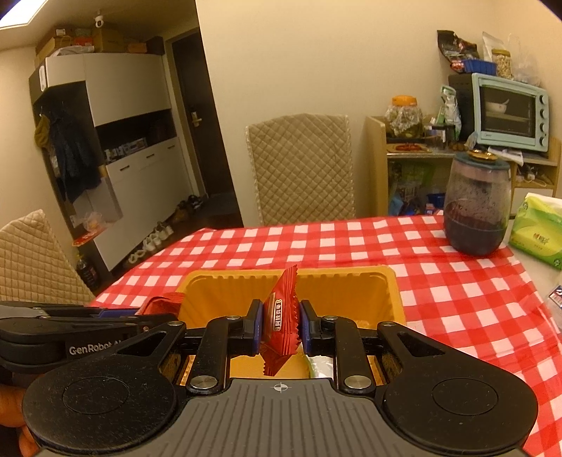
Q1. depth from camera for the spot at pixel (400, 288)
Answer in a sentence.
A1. Measured from the camera, the spot at pixel (400, 288) is 13.4 inches away.

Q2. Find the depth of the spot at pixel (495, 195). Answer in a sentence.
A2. The estimated depth of the spot at pixel (495, 195) from the camera is 11.6 inches.

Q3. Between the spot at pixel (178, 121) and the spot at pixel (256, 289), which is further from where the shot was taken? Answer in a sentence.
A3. Between the spot at pixel (178, 121) and the spot at pixel (256, 289), the one that lies farther from the camera is the spot at pixel (178, 121).

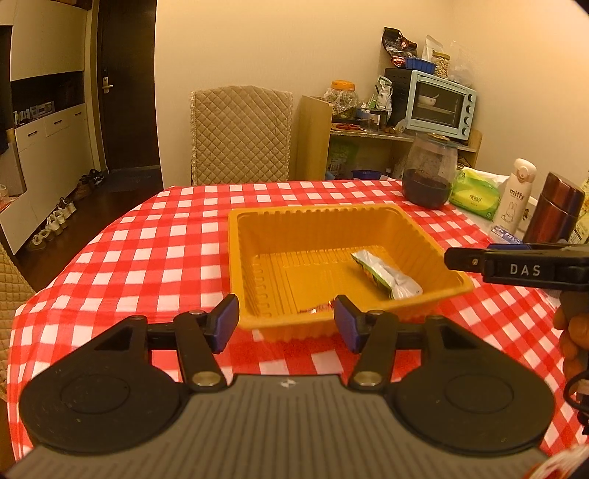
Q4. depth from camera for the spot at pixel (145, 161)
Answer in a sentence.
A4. Measured from the camera, the spot at pixel (145, 161) is 106.1 inches away.

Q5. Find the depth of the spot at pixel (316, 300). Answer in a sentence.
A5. The estimated depth of the spot at pixel (316, 300) from the camera is 13.1 inches.

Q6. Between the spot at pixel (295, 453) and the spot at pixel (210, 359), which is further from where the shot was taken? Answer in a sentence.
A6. Between the spot at pixel (295, 453) and the spot at pixel (210, 359), the one that lies farther from the camera is the spot at pixel (210, 359).

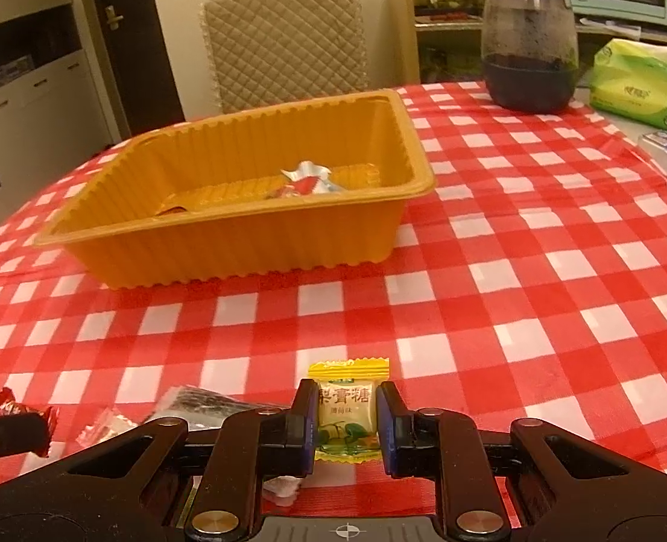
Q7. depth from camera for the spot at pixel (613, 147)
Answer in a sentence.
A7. Measured from the camera, the spot at pixel (613, 147) is 14.9 inches away.

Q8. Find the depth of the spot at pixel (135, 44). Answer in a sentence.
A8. The estimated depth of the spot at pixel (135, 44) from the camera is 105.1 inches.

